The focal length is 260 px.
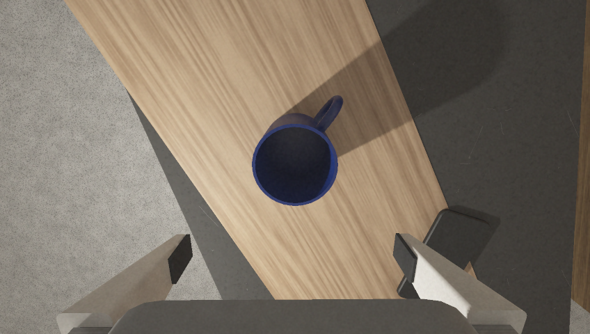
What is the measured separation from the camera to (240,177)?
0.34m

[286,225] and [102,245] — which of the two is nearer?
[286,225]

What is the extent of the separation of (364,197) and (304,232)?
96 millimetres

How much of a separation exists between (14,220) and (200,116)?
5.033 ft

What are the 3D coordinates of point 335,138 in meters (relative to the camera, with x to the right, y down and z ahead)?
(0.050, -0.035, 0.321)

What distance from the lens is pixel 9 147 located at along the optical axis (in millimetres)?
1100

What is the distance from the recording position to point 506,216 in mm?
352

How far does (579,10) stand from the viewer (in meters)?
0.28

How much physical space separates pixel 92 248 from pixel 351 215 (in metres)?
1.43

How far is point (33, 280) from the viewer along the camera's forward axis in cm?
131.4

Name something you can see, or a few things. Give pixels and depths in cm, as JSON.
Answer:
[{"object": "mug", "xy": [298, 156], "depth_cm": 32.4}, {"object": "phone", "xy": [451, 242], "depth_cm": 35.5}]

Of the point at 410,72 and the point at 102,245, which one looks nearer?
the point at 410,72

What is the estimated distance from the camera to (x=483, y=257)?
1.221 ft

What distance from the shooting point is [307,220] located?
356 millimetres

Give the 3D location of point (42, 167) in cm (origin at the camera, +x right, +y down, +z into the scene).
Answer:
(-111.1, 0.2, 112.7)

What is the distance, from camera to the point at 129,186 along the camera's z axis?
1.15 metres

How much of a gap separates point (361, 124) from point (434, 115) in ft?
0.29

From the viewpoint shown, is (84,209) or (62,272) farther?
(62,272)
